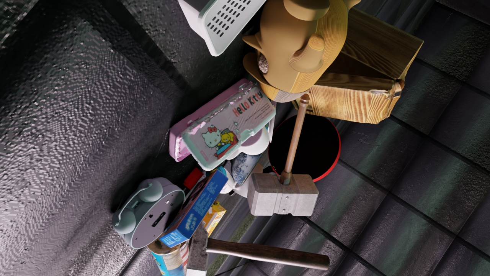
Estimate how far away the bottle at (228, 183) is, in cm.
78.5
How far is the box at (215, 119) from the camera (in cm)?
59.7
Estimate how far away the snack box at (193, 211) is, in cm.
68.0
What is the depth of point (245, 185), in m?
0.91
